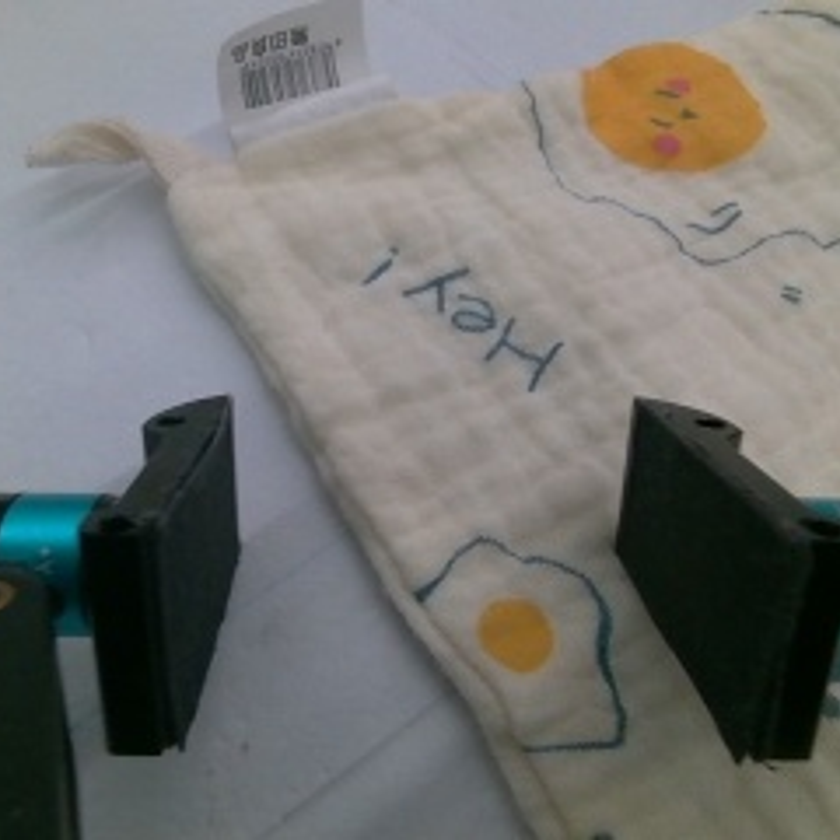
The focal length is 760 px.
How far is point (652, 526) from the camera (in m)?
0.087
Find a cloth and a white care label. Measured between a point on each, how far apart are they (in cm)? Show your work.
Cloth: pixel (757, 225), depth: about 13.9 cm
White care label: pixel (292, 61), depth: about 15.6 cm
Offset in the image plane: about 9.5 cm
Depth offset = 15.6 - 13.9 = 1.7 cm
Distance = sqrt(offset in the image plane^2 + depth offset^2) = sqrt(9.5^2 + 1.7^2) = 9.7 cm
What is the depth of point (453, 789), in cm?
9.4
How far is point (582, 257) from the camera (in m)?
0.134
